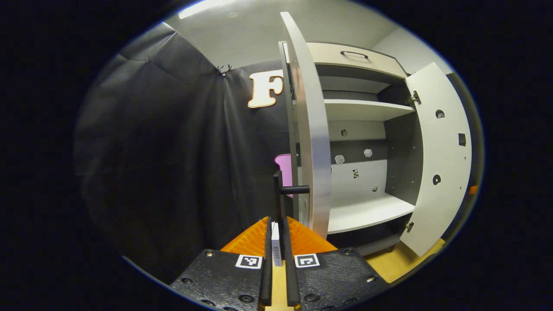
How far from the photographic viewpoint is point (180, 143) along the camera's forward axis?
0.441 meters

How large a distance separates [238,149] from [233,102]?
0.367 metres

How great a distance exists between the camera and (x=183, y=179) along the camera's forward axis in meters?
0.449

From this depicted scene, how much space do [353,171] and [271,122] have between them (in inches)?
21.45

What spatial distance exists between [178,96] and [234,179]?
646mm

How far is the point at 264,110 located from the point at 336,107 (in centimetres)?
51.8

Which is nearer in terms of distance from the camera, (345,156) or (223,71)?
(345,156)

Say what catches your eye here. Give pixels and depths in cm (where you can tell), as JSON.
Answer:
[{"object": "shoe cabinet", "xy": [367, 110], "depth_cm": 37.8}, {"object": "dark handle", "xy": [354, 54]}]

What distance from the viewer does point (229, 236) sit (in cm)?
71.6

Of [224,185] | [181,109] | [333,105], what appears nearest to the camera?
[333,105]

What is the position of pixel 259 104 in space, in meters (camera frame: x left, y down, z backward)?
(0.100, -0.363, -0.771)

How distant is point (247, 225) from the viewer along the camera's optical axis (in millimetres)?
889

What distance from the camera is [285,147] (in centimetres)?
80.4

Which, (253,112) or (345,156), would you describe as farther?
(253,112)

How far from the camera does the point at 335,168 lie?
1.911ft

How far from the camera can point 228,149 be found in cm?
84.0

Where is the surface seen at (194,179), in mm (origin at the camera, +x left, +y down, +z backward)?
(360, 109, -522)

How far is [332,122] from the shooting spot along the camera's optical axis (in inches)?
22.13
